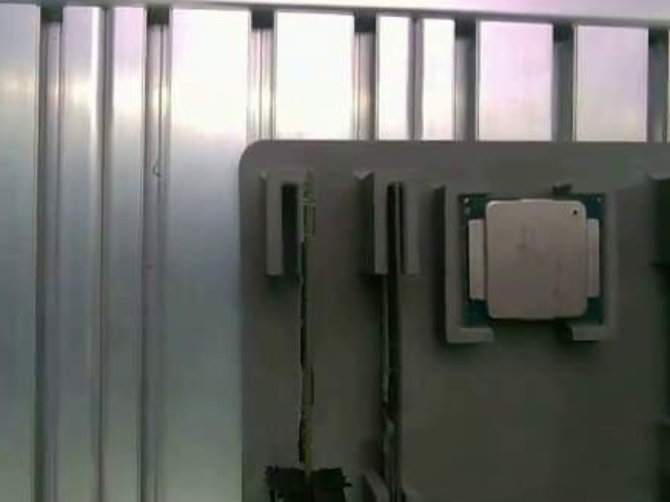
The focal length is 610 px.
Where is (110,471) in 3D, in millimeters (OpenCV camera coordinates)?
(-84, 83, 219)

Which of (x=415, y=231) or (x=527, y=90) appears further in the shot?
(x=527, y=90)

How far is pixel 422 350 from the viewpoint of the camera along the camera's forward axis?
228mm

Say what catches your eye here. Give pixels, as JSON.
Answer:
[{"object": "ram", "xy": [307, 345]}]

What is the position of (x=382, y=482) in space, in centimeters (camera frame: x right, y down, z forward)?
(1.7, 8.4, 21.9)

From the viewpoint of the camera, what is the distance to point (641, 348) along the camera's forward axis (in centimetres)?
24.3

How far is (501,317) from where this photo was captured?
22.1 cm

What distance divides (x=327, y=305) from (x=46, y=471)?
0.122 metres

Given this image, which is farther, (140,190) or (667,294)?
(667,294)

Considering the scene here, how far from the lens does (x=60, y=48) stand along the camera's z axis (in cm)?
22.2

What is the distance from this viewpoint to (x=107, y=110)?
0.733 feet

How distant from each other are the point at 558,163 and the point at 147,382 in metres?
0.177

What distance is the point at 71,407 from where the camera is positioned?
0.714ft

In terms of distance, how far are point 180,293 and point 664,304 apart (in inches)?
7.31

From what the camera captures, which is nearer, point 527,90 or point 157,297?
point 157,297

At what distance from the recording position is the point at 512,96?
24.6 cm

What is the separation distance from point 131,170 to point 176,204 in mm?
22

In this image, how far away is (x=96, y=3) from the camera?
8.81 inches
